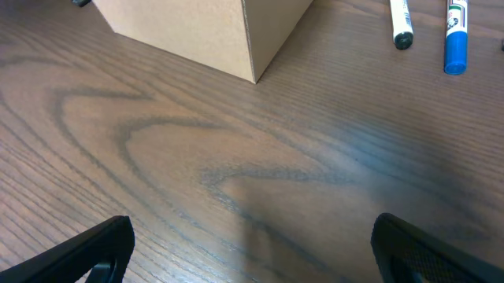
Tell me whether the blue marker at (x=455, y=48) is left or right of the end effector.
right

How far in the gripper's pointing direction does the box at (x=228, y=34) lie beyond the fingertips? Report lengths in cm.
14.2 centimetres

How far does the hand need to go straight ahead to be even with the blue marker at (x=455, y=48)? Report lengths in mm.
160 millimetres

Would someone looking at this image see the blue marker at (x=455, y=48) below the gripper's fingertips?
no

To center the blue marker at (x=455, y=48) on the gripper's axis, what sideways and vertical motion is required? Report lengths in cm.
right by 17.6 centimetres and up by 5.3 centimetres

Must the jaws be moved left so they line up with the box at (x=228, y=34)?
yes

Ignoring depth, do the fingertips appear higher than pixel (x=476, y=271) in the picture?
yes

